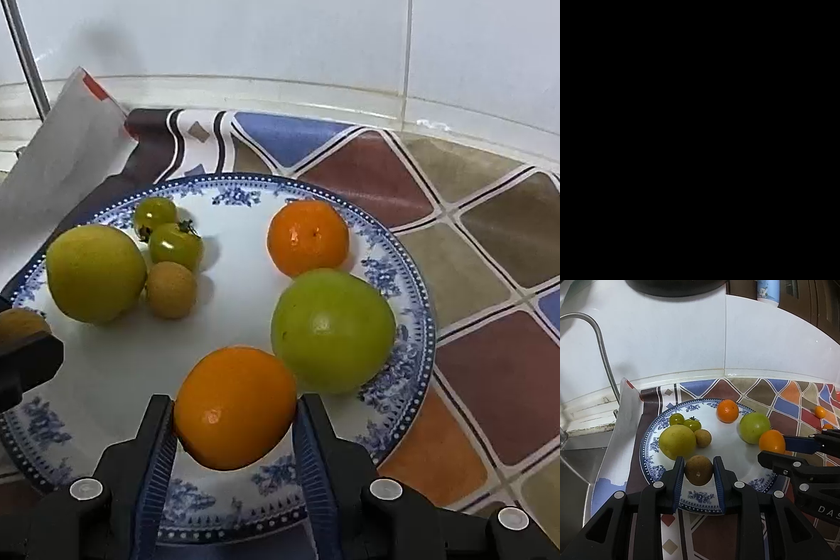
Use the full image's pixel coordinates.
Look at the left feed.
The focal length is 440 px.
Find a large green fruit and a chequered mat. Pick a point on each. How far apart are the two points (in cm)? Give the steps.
Large green fruit: pixel (333, 332), depth ≈ 15.2 cm
Chequered mat: pixel (549, 369), depth ≈ 16.8 cm
Offset across the image ≈ 11.8 cm
Depth offset = 16.8 - 15.2 = 1.6 cm
Straight-line distance = sqrt(offset across the image^2 + depth offset^2) = sqrt(11.8^2 + 1.6^2) = 11.9 cm
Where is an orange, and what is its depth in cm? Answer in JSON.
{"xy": [236, 408], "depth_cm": 10.3}
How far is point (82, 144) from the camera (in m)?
0.287
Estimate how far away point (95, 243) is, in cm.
19.4
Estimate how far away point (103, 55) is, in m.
0.319
